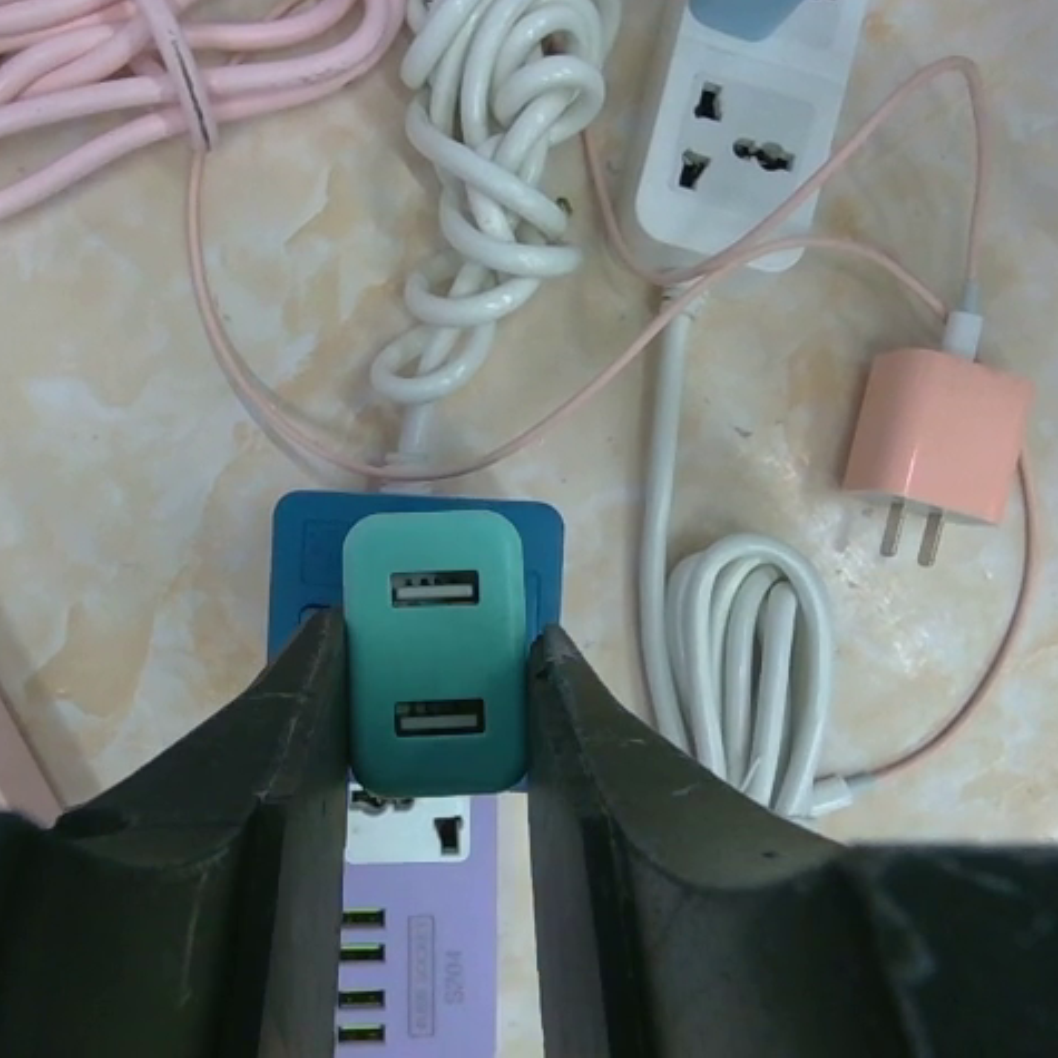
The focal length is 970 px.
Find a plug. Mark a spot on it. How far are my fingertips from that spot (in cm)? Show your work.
Where the fingertips would meet: pixel (436, 649), depth ≈ 14.9 cm
Plug: pixel (936, 451), depth ≈ 26.6 cm
Forward = object depth - fingertip depth = 26.6 - 14.9 = 11.7 cm
Right of the fingertips ≈ 13.9 cm
Down from the fingertips ≈ -3.9 cm
Straight-line distance = sqrt(forward^2 + right^2 + down^2) = sqrt(11.7^2 + 13.9^2 + (-3.9)^2) = 18.6 cm
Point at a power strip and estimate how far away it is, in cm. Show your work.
Pixel: (745, 99)
Edge pixels: (646, 103), (831, 146)
Apparent span = sqrt((831 - 646)^2 + (146 - 103)^2) = 190 px
Real span ≈ 5.2 cm
Depth = focal length * real span / apparent span = 970 * 5.2 / 190 = 26.5 cm
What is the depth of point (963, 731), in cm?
29.6
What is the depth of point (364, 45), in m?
0.258
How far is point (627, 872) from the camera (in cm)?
6.2
